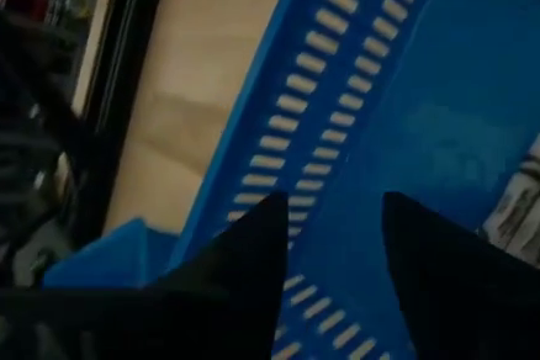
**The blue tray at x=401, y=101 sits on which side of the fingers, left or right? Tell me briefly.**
Right, that's it.

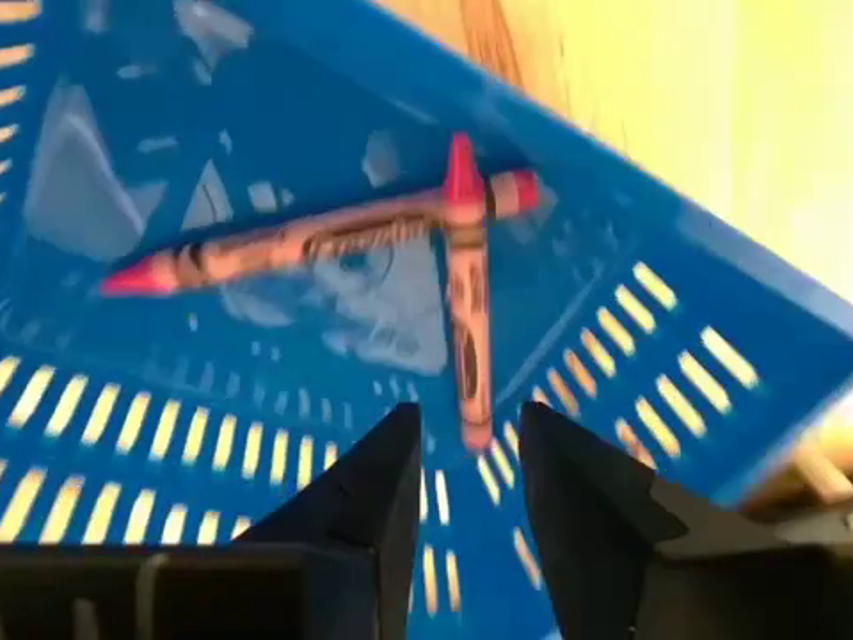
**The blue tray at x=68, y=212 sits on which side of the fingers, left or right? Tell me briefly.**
Left, that's it.

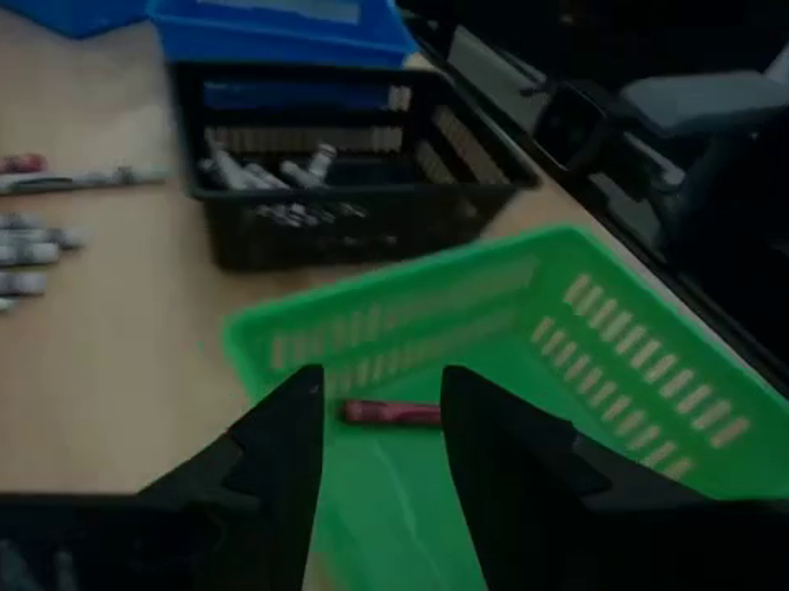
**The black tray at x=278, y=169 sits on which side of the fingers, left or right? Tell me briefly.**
Left, that's it.

